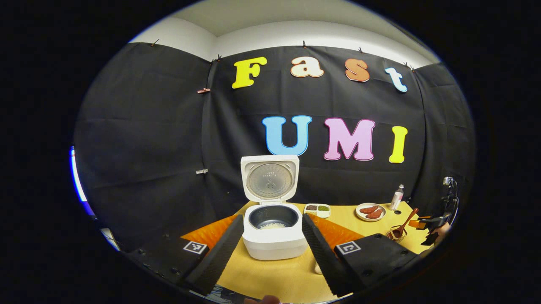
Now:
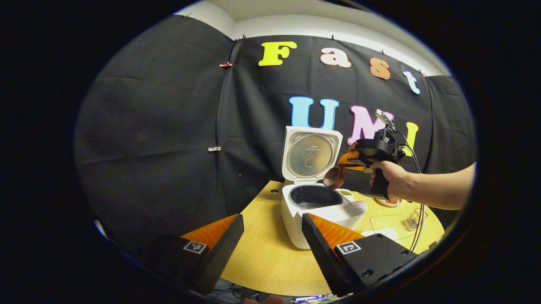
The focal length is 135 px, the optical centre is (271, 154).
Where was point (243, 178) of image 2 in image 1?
[231, 195]
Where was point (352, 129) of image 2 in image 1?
[328, 144]
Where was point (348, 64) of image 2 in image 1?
[320, 72]
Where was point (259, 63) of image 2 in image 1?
[233, 86]
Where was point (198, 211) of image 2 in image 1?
[193, 224]
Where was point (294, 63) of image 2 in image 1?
[265, 81]
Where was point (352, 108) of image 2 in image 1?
[326, 121]
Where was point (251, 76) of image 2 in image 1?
[227, 99]
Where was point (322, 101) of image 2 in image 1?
[294, 118]
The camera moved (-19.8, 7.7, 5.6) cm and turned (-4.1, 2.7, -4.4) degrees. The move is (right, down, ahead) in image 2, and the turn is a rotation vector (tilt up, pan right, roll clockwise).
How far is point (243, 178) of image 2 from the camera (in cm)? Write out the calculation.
Match in image 1: (231, 195)
Lens distortion: too large to triangulate
Depth ≈ 101.6 cm
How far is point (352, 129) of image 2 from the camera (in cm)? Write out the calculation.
Match in image 1: (328, 144)
Lens distortion: too large to triangulate
Depth ≈ 76.9 cm
